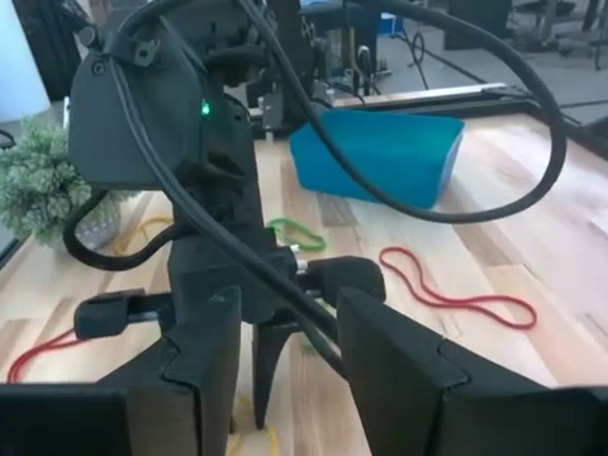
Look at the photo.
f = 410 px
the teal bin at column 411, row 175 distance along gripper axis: 0.342 m.
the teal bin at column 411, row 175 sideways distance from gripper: 0.161 m to the right.
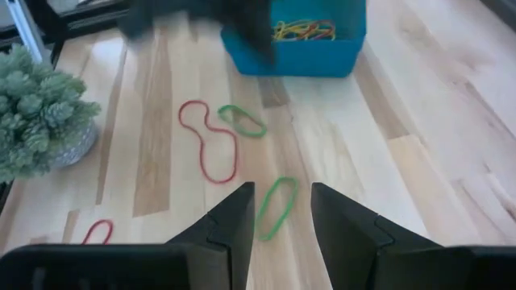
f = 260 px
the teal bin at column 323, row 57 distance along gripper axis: 0.255 m.
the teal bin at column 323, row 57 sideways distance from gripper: 0.070 m to the right.
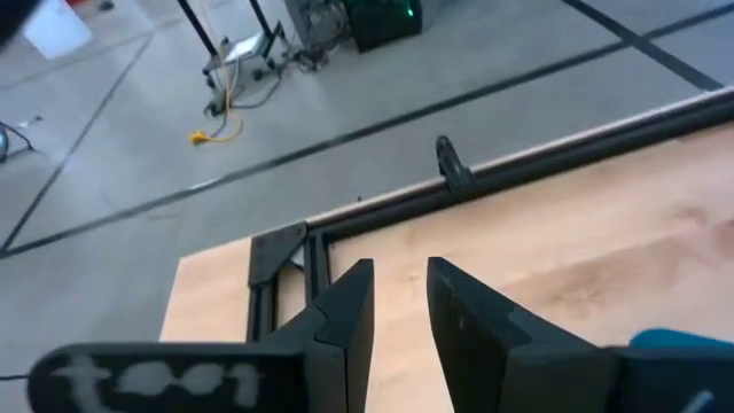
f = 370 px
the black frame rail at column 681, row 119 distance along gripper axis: 0.251 m.
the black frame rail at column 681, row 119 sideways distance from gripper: 0.277 m to the right.
